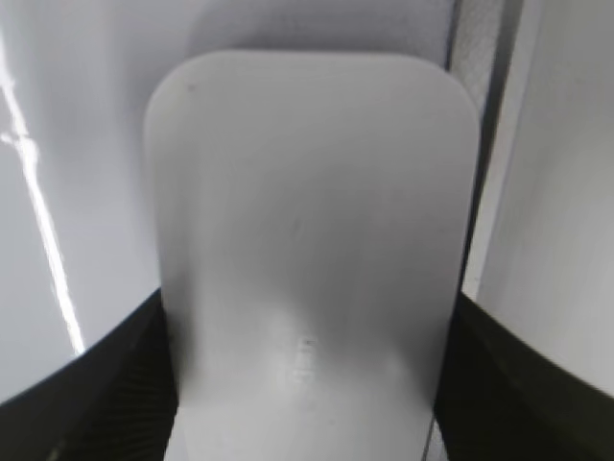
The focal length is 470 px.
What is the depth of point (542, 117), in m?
0.121
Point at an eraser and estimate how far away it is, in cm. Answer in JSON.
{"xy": [307, 221], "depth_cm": 9.3}
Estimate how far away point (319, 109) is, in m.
0.086
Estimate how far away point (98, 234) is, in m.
0.141
